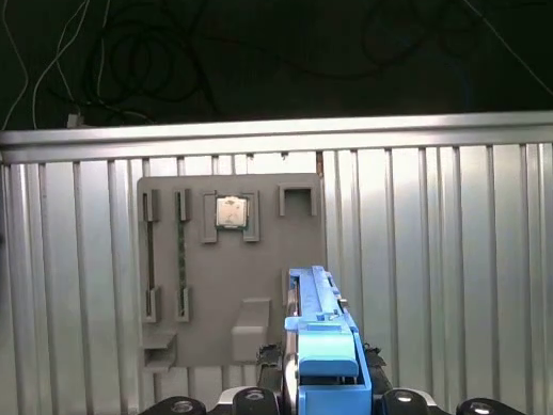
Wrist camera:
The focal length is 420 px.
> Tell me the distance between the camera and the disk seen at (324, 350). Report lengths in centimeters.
12.3 cm.
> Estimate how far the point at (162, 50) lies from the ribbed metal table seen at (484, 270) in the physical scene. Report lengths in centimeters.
115.7 cm.
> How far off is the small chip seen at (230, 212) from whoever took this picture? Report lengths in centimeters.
46.5 cm.
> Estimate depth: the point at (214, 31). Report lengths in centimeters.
129.9 cm.
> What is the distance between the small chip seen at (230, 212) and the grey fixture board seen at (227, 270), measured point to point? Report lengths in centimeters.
6.6 cm.
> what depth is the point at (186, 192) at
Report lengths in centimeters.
46.1 cm.
